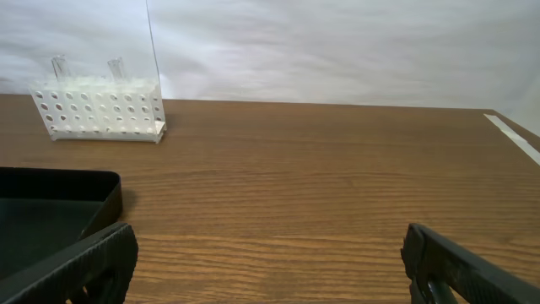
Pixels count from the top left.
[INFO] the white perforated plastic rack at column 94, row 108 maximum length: 7.5 inches
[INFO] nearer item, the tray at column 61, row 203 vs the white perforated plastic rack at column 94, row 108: the tray
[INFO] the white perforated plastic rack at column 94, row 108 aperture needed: 3.9 inches
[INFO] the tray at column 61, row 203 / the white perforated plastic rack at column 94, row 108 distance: 6.5 inches
